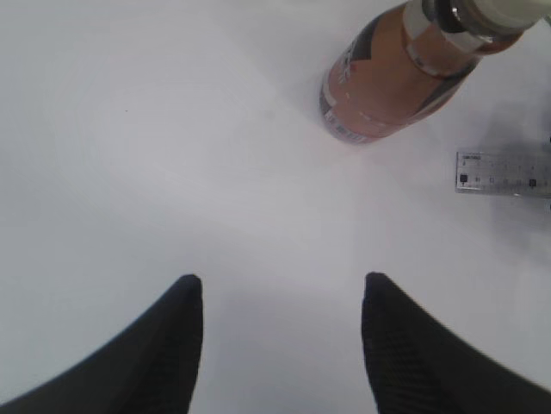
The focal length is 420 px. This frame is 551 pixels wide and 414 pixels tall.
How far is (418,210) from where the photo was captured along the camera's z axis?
11.26 inches

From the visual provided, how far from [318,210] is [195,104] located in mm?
103

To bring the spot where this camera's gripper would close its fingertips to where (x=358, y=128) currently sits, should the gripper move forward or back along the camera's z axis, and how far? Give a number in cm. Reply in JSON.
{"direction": "forward", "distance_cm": 12.4}

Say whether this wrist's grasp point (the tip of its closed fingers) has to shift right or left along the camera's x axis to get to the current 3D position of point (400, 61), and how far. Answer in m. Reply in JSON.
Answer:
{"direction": "right", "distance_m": 0.051}

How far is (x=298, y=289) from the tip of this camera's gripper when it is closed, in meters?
0.153

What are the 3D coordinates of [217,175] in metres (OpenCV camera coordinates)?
(-0.037, -0.011, 0.265)

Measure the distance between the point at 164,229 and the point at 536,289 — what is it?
0.255 m

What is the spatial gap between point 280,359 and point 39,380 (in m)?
0.139

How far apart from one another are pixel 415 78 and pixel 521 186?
0.165 meters

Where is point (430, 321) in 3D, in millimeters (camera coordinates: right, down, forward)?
(33, 27, 92)

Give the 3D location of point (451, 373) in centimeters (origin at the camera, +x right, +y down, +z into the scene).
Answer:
(3.0, 3.0, 7.3)

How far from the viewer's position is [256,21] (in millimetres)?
275

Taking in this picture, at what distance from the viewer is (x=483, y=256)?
291 millimetres

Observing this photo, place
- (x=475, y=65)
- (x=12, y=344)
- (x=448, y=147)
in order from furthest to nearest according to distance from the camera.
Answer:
(x=448, y=147) → (x=12, y=344) → (x=475, y=65)

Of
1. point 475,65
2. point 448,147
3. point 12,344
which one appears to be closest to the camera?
point 475,65

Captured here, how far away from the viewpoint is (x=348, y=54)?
0.220 metres

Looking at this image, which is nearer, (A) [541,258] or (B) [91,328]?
(B) [91,328]

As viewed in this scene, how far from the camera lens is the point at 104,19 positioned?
10.23 inches

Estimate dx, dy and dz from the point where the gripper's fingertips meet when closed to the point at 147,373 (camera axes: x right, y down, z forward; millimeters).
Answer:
(-24, 0, -47)

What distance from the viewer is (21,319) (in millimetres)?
243

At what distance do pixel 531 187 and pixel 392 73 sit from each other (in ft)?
0.571

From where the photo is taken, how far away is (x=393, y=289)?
10.6 cm

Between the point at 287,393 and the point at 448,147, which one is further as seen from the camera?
the point at 448,147

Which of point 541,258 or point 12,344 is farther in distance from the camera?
point 541,258

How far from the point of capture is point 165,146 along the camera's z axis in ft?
0.857

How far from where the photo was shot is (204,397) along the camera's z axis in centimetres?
25.7

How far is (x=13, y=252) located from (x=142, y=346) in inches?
8.05
